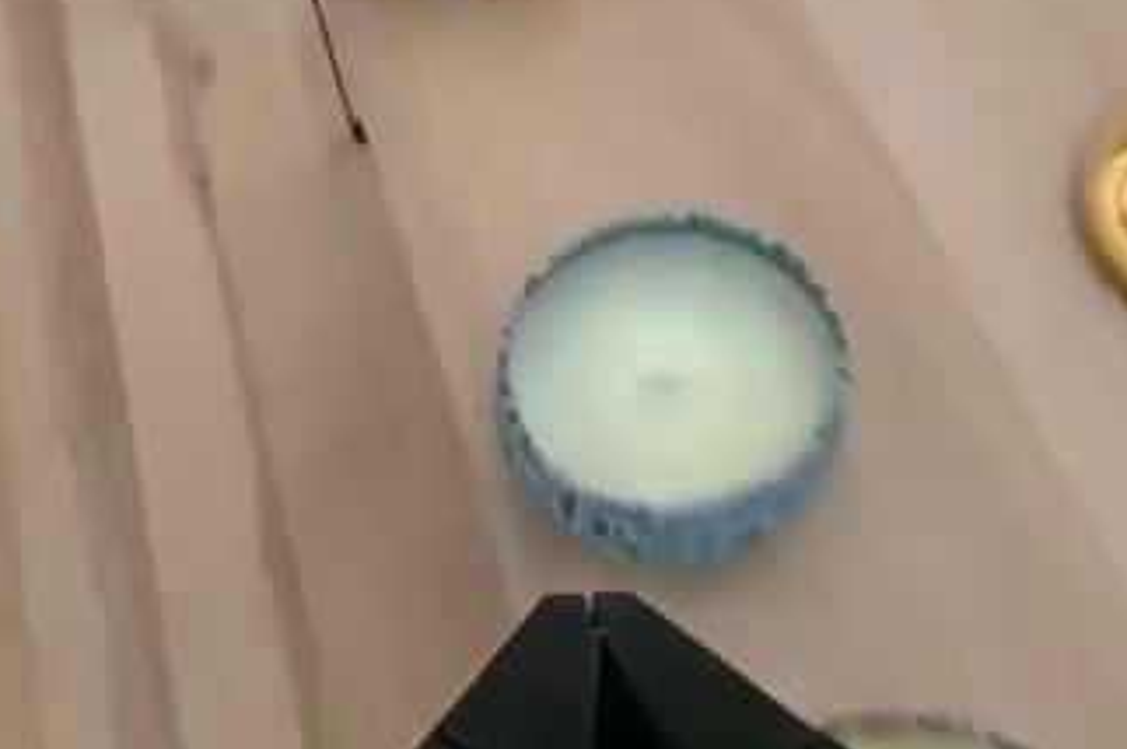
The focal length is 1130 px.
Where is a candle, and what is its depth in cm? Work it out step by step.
Location: (673, 362)
Edge pixels: (502, 388), (845, 388)
Size in pixels = 845 − 502 = 343 px
Real size ≈ 5.9 cm
Depth = focal length × real size ÷ size in pixels = 1130 × 5.9 ÷ 343 = 19.4 cm
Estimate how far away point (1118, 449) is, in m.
0.22
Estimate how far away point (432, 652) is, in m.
0.37
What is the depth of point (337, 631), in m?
0.38
